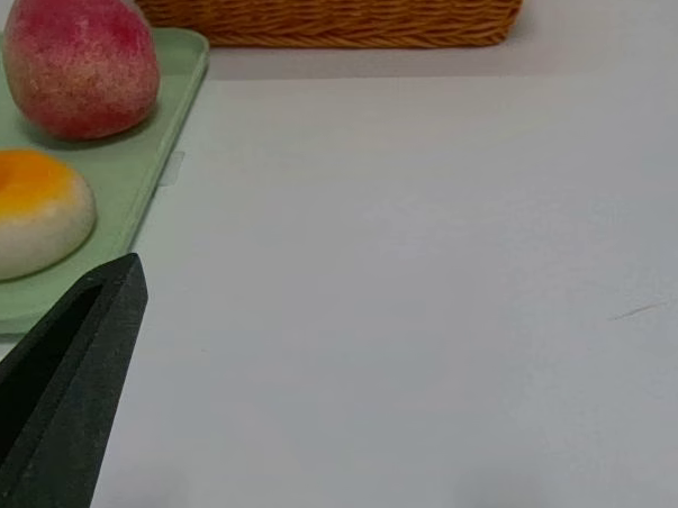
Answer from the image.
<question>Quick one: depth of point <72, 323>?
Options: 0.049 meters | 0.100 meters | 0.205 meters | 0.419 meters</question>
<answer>0.100 meters</answer>
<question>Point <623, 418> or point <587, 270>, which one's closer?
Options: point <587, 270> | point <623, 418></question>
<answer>point <623, 418></answer>
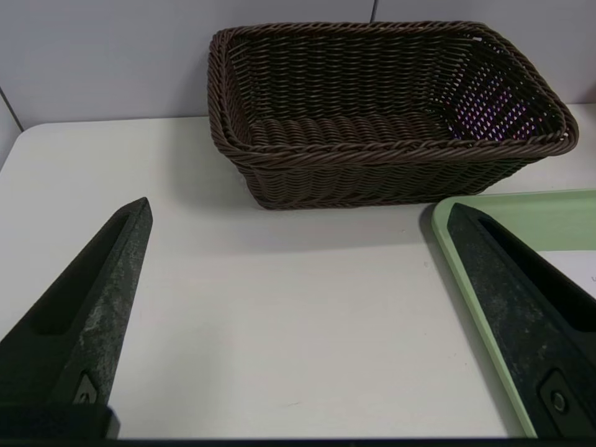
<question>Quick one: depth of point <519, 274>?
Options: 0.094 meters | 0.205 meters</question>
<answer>0.094 meters</answer>
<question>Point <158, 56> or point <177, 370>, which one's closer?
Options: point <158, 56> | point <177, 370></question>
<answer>point <177, 370></answer>
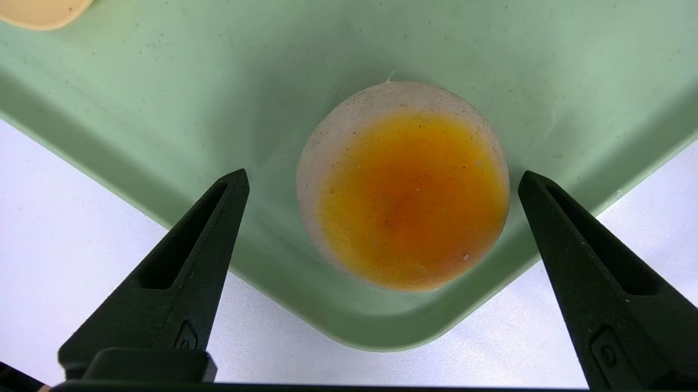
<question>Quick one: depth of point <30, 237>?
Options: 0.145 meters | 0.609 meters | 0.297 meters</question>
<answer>0.145 meters</answer>
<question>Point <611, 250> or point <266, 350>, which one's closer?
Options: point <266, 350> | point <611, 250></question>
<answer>point <611, 250></answer>
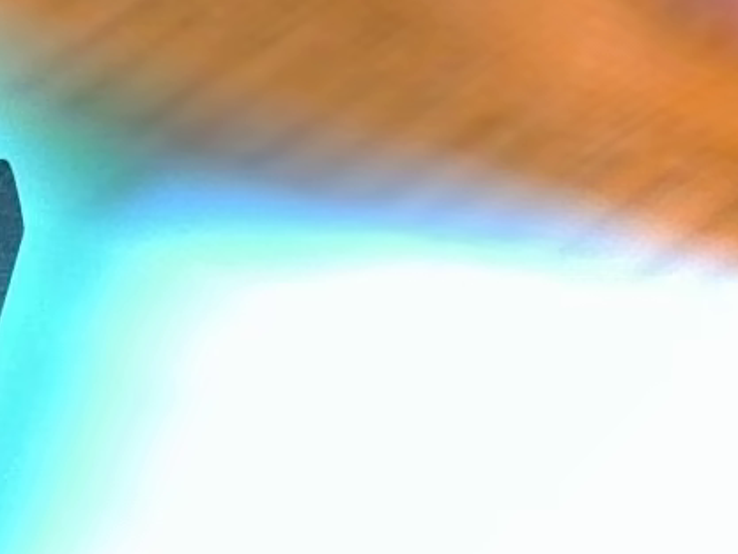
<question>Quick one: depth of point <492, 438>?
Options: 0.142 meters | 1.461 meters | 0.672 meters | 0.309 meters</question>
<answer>0.309 meters</answer>
